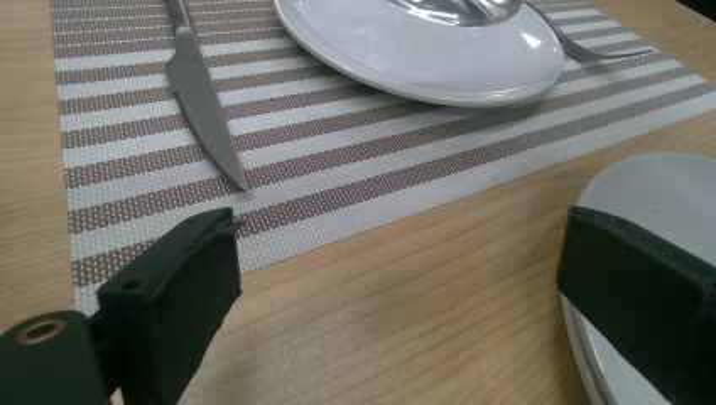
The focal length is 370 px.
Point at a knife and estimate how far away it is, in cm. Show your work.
Location: (198, 90)
Endpoints: (179, 105), (216, 92)
Size in pixels = √((216 − 179)² + (105 − 92)²) = 39 px
Real size ≈ 1.9 cm
Depth = focal length × real size ÷ size in pixels = 370 × 1.9 ÷ 39 = 18.0 cm
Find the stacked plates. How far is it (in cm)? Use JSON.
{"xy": [667, 194], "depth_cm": 18.0}
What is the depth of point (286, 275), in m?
0.137
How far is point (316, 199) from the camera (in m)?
0.161
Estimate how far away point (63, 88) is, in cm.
17.4
